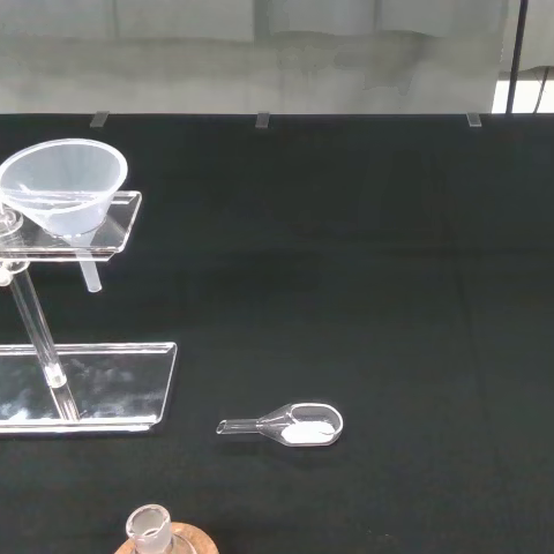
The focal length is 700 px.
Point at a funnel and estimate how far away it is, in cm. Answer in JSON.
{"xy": [61, 184], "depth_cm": 53.1}
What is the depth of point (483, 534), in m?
0.542
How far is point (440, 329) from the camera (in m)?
0.709
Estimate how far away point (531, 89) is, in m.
1.546
